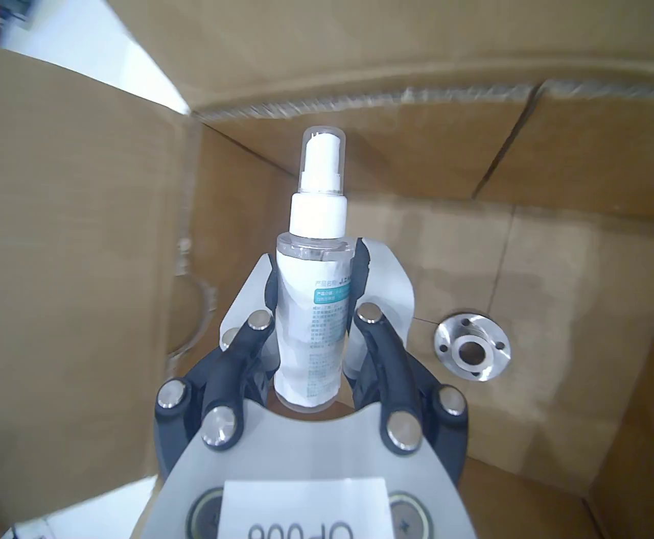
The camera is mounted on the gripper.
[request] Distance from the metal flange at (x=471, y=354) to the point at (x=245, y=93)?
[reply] 0.233 meters.
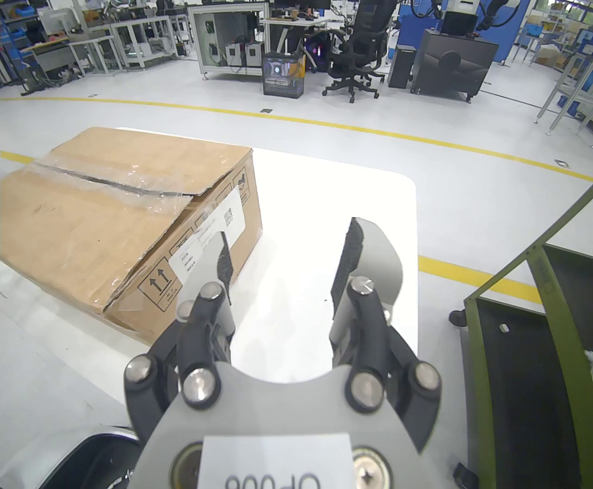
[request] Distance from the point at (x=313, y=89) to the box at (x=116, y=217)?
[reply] 3.427 meters.
